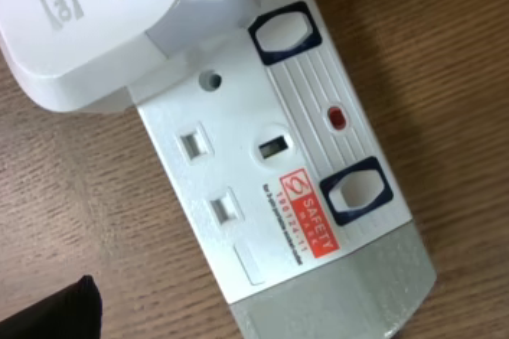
Prompt: Gripper needs to face the white adapter @ (155, 15). What's the shift across and up/down, in meters?
Response: left by 0.041 metres, up by 0.051 metres

Prompt: Project the fingertip-to-white adapter @ (155, 15) vector onto the approach axis: how long is it, in meters?
Response: 0.042 metres

